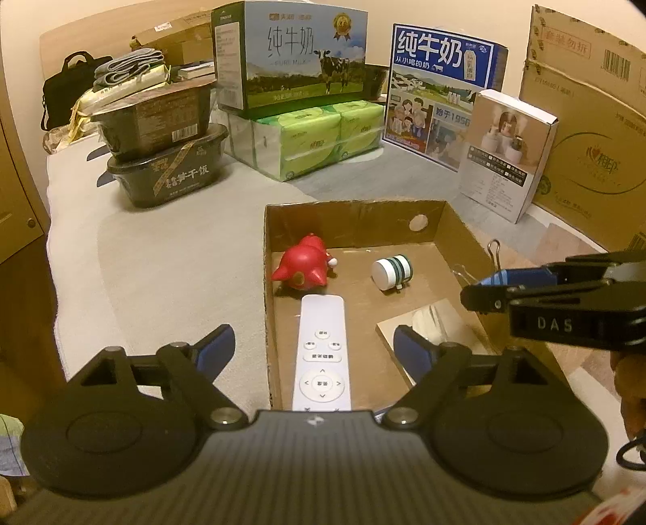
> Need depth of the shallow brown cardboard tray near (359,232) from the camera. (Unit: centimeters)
~34.0 centimeters.
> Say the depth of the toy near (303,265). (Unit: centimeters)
~27.3 centimeters.
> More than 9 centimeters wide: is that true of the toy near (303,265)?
No.
